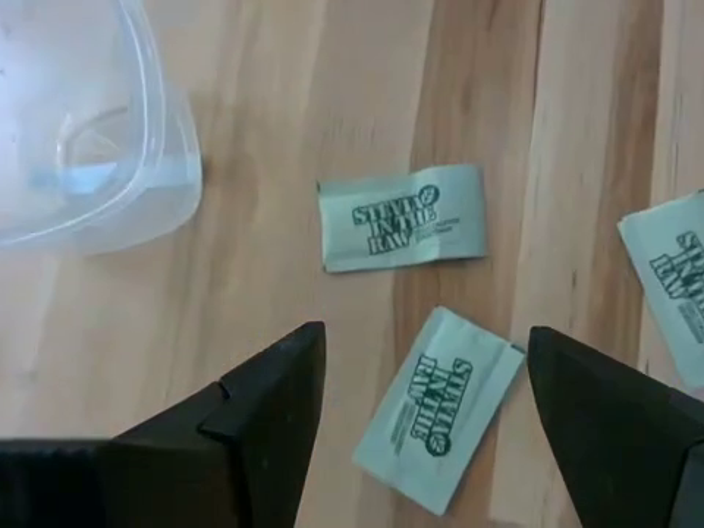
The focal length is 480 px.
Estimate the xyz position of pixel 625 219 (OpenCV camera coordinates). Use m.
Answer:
(0.104, -0.017, 0.171)

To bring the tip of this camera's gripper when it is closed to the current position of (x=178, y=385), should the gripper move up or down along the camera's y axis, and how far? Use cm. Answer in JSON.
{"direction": "down", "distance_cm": 2.8}

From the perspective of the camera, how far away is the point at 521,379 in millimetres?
169

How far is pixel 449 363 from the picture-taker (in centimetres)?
17.4

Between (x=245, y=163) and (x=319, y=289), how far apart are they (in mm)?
63

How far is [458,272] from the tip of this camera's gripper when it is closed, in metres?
0.077

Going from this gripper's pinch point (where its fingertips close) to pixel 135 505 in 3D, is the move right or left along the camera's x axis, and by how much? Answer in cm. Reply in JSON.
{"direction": "left", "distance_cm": 3.8}

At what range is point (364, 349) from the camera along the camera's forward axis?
18.1 centimetres

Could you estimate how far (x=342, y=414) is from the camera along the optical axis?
0.178 m

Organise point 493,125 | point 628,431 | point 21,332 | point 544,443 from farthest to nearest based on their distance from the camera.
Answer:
point 21,332 > point 493,125 > point 544,443 > point 628,431

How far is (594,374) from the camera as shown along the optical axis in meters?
0.076

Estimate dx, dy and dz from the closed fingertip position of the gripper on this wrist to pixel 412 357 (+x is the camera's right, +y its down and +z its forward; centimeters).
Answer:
(0.4, 1.5, 6.9)

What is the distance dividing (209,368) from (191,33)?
14.9 cm

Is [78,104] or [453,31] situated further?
[78,104]

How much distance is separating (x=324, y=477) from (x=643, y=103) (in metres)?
0.189

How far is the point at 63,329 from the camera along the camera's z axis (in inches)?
8.09

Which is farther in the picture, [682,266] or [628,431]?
[682,266]

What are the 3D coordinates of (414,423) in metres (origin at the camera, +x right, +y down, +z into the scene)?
(0.023, 0.059, 0.173)

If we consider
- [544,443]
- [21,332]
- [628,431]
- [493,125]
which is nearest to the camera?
[628,431]

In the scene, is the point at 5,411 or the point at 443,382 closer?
the point at 443,382

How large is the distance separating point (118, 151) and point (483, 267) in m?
0.164

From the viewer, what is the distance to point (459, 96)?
7.56 inches

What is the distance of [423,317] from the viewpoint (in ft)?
0.588

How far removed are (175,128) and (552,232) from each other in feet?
0.537

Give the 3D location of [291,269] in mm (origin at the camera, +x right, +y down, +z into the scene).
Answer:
(-24, 2, 192)

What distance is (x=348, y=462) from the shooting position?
0.175 metres

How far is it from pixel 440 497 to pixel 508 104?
0.501ft
